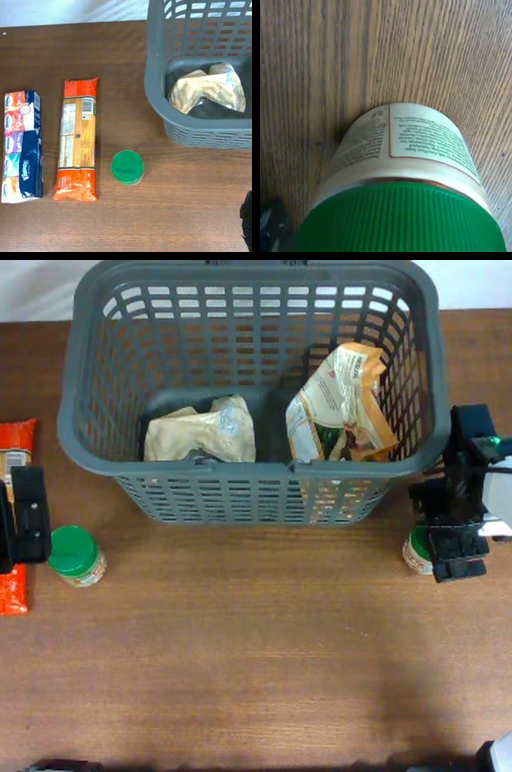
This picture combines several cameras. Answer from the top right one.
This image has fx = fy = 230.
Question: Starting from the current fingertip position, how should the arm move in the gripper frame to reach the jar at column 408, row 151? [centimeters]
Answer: 0.1 cm right, 3.3 cm up and 0.9 cm back

